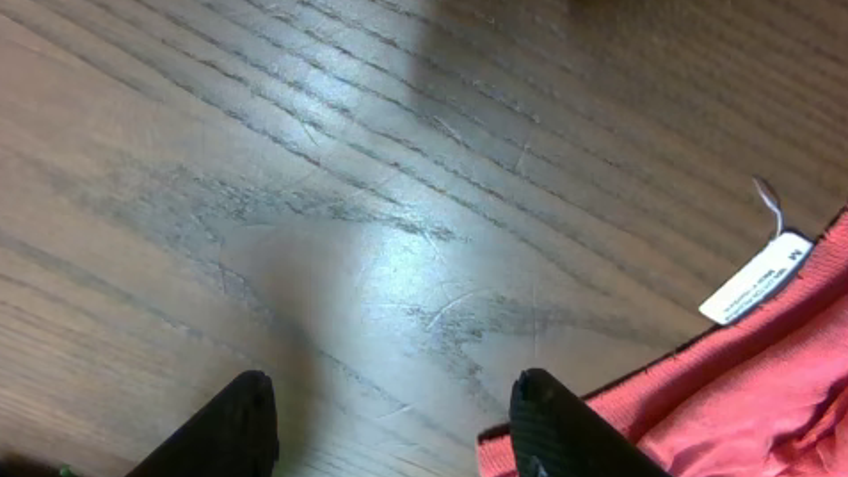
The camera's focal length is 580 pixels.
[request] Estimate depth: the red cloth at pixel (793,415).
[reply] 6.5 inches.
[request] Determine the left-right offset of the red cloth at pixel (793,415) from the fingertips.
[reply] Right: 4.6 inches.
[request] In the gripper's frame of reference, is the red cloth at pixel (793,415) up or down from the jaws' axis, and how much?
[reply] Down: 2.2 inches.
